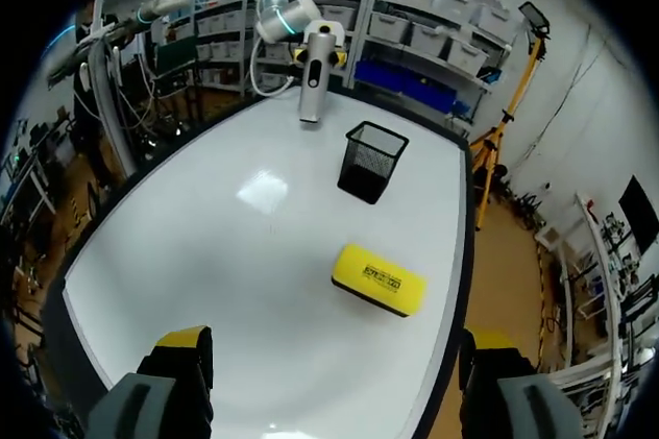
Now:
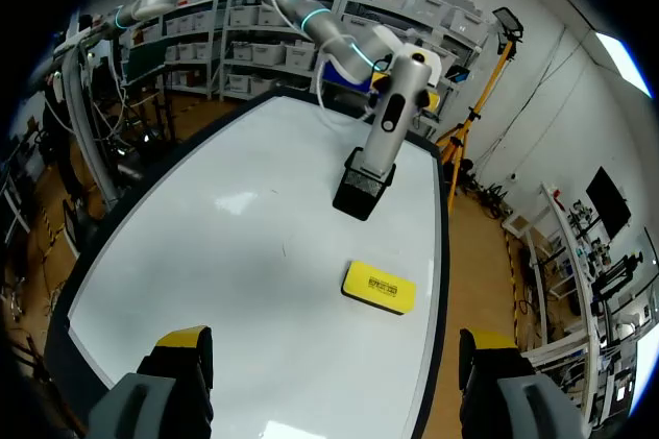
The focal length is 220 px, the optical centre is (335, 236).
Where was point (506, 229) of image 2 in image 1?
[538, 242]
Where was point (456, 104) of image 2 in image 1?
[489, 107]
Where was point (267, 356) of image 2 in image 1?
[233, 341]
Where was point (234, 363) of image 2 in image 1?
hidden
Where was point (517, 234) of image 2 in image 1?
[549, 247]
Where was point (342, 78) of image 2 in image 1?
[374, 78]
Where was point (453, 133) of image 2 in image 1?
[487, 137]
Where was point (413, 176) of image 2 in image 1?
[432, 163]
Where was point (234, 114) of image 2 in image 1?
[251, 101]
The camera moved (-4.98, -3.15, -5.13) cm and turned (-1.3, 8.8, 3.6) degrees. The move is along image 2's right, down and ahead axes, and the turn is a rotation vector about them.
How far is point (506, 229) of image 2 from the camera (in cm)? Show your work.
In image 1: (538, 242)
Lens distortion: too large to triangulate
Depth by eye ≈ 199.2 cm
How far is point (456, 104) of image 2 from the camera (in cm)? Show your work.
In image 1: (489, 107)
Lens distortion: too large to triangulate
Depth by eye ≈ 170.4 cm
